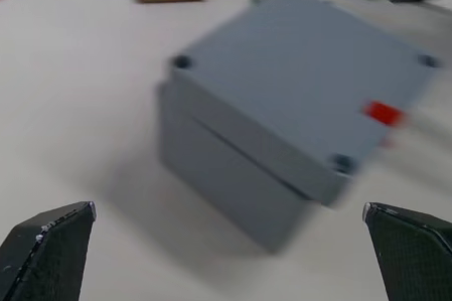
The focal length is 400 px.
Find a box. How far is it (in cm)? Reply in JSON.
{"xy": [293, 144], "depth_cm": 12.2}
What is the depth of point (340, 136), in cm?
12.6
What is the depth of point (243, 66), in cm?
14.2
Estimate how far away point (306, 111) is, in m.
0.132
